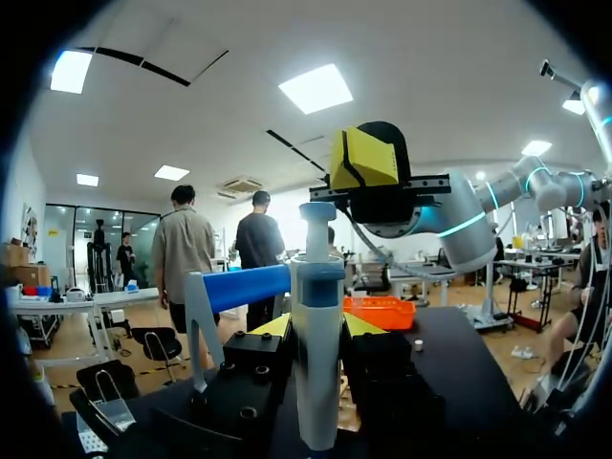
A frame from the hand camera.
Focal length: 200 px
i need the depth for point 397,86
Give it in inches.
Around 61.2 in
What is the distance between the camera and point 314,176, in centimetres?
Around 418.1 cm
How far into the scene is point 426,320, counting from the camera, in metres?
Around 0.659 m
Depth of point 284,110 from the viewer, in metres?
Around 1.998 m
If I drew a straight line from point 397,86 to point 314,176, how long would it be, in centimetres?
Around 278.5 cm
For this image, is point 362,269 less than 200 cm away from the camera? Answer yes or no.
No
